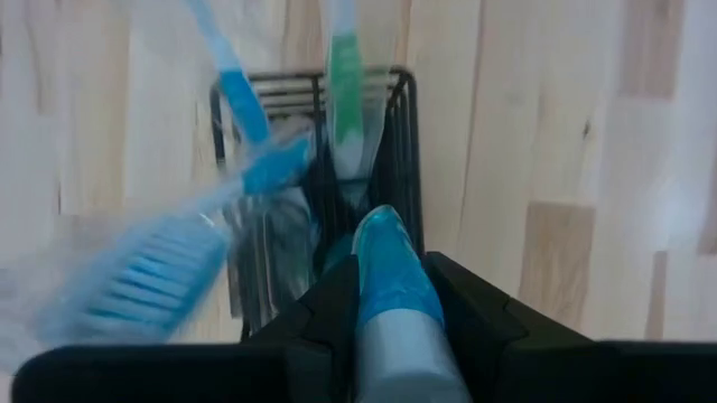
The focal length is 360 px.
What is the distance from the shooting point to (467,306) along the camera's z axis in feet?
0.24

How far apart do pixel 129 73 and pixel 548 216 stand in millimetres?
284

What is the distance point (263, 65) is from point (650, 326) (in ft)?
1.02

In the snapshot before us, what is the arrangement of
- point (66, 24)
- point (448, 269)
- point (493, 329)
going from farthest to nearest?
point (66, 24)
point (448, 269)
point (493, 329)

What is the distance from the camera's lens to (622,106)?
9.30 inches

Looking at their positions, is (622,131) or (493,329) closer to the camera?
(493,329)

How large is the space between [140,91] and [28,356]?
0.611ft

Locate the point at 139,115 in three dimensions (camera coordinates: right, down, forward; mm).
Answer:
(-140, -56, 227)

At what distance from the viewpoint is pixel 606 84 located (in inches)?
9.26

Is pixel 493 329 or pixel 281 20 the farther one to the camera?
pixel 281 20

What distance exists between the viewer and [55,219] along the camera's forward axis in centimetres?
22.9

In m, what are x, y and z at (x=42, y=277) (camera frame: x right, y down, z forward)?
(-0.205, 0.046, 0.230)

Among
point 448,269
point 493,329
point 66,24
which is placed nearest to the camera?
point 493,329

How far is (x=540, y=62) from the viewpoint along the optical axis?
0.23 meters

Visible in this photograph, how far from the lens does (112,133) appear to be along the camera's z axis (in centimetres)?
22.7

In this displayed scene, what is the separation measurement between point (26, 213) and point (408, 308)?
0.27 m

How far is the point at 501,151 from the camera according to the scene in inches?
9.27

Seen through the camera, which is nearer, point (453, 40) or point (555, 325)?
point (555, 325)

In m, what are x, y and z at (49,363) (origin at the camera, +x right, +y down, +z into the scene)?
(-0.030, 0.015, 0.034)

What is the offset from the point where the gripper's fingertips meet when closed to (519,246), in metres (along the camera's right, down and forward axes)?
(0.095, 0.009, 0.130)

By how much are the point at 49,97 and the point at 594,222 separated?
0.36 meters

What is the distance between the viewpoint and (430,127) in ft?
0.77

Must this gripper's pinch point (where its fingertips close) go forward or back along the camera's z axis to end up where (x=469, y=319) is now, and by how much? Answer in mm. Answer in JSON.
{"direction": "back", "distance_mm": 38}

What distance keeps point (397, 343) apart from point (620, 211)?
0.24 metres

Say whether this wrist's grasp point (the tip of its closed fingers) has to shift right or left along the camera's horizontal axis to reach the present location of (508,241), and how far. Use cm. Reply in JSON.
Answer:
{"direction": "right", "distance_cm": 8.7}

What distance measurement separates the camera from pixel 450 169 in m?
0.23

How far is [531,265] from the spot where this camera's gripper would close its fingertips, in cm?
16.8
